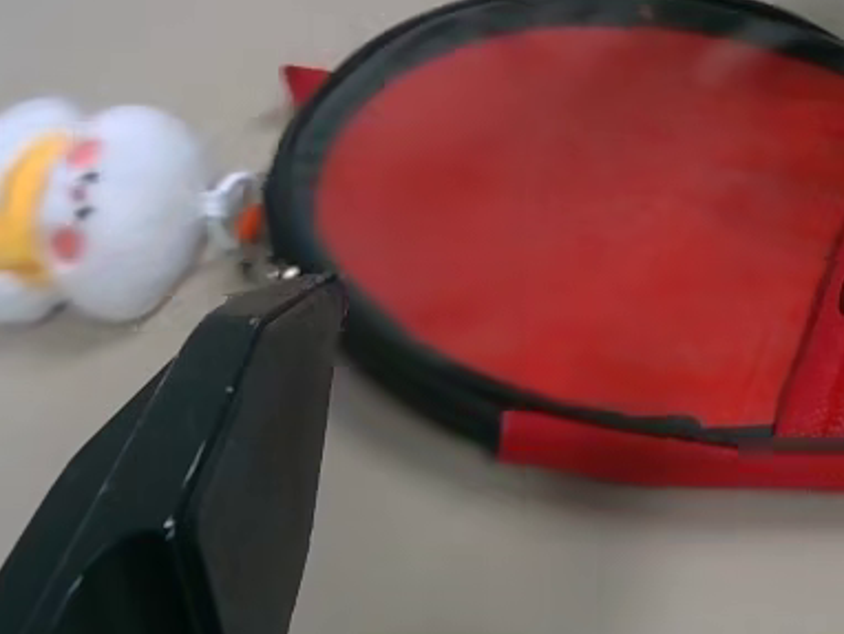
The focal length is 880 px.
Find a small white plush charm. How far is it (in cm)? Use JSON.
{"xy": [62, 204], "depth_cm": 20.3}
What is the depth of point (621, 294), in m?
0.20
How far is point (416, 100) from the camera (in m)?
0.26
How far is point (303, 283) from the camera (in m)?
0.10
